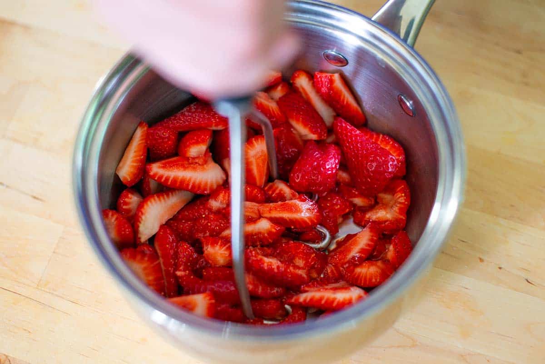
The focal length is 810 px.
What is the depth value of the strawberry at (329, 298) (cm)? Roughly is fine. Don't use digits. Thirty-seven centimetres
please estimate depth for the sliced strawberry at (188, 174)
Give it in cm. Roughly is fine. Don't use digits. Forty centimetres
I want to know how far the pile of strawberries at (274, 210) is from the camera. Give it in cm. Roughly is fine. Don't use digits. Forty centimetres
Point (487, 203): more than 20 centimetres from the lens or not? Yes
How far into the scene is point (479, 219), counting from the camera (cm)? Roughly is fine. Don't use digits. Forty-two centimetres
